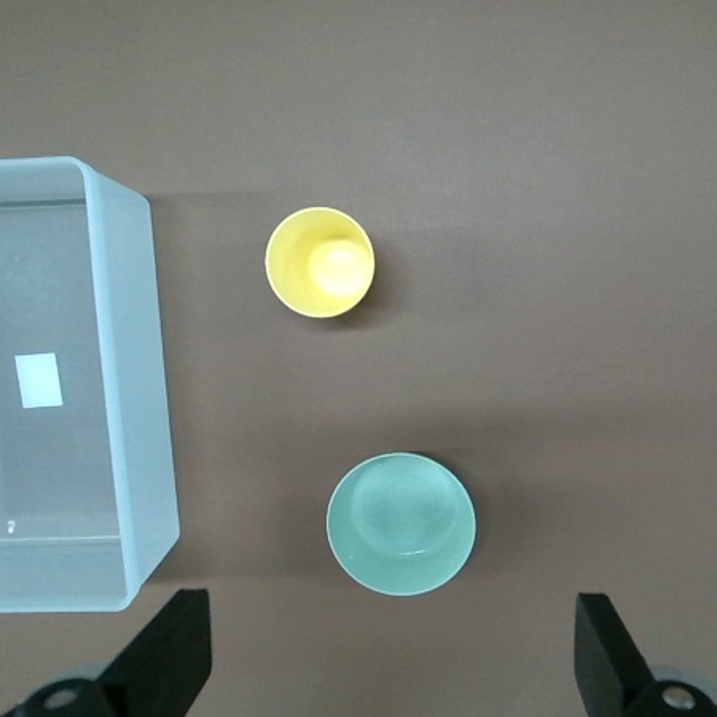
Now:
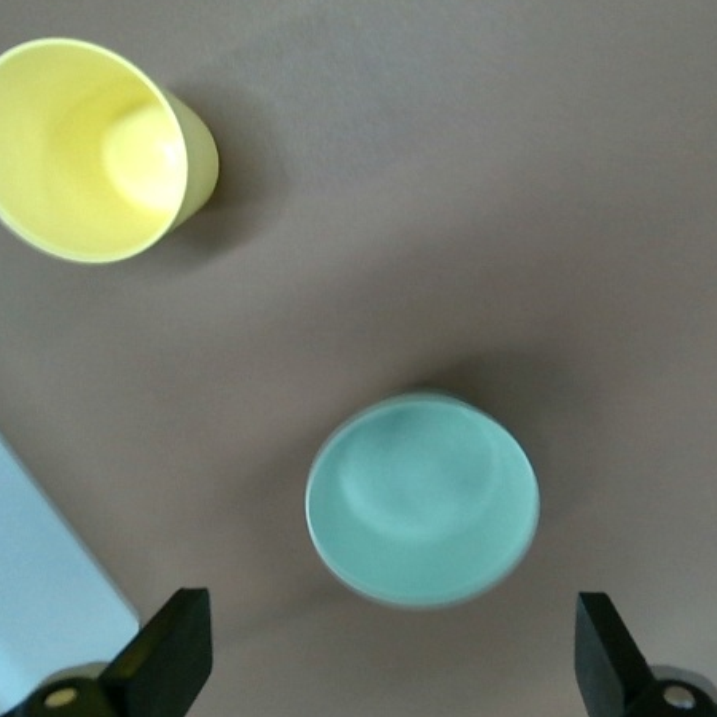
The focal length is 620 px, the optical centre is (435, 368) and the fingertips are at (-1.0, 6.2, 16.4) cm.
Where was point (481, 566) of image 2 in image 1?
[420, 583]
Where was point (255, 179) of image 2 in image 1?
[385, 297]
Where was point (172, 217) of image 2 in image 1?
[346, 306]
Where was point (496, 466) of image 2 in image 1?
[453, 522]
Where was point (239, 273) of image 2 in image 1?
[353, 344]
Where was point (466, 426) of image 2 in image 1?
[444, 487]
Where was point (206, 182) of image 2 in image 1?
[364, 292]
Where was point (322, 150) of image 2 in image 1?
[430, 297]
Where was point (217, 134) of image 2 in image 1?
[377, 267]
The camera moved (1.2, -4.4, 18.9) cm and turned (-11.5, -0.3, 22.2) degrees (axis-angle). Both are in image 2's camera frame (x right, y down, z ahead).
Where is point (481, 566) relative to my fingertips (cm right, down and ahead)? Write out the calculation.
Same point in image 1: (420, 583)
Lens distortion: small
Corrected for the turn = (420, 583) rotated by (11.5, 0.3, -22.2) degrees = (479, 444)
Parallax in y = 444 - 566 = -122 px
Pixels from centre = 444 - 368 = 76 px
Depth = (focal length × move down - pixels from centre × move ahead) / parallax = (620 × (-4.4) - 76 × 18.9) / (-122) = (-2728 - 1436.4) / (-122) = -4164.4 / (-122) = 34.1 cm
Right of the camera = (x - centre x) × depth / focal length = (481 - 435) × 34.1 / 620 = 2.5 cm
Down from the camera = (y - centre y) × depth / focal length = (566 - 368) × 34.1 / 620 = 10.9 cm
Offset = (right, down, depth) - fingertips = (2.5, 10.9, 34.1) - (-1.0, 6.2, 16.4) = (3.5, 4.7, 17.7) cm
Is that point where the fingertips would close? no
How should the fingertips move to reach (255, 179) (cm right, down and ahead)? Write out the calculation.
Same point in image 1: (385, 297)
Lens distortion: small
Corrected for the turn = (385, 297) rotated by (11.5, 0.3, -22.2) degrees = (338, 195)
Parallax in x = 338 - 255 = 83 px
Pixels from centre = 338 - 435 = -97 px
Depth = (focal length × move right - pixels from centre × move ahead) / parallax = (620 × 1.2 - (-97) × 18.9) / 83 = (744 - (-1833.3)) / 83 = 2577.3 / 83 = 31.1 cm
Right of the camera = (x - centre x) × depth / focal length = (255 - 435) × 31.1 / 620 = -9.0 cm
Down from the camera = (y - centre y) × depth / focal length = (179 - 368) × 31.1 / 620 = -9.5 cm
Offset = (right, down, depth) - fingertips = (-9.0, -9.5, 31.1) - (-1.0, 6.2, 16.4) = (-8.0, -15.7, 14.7) cm
Is that point where the fingertips would close? no
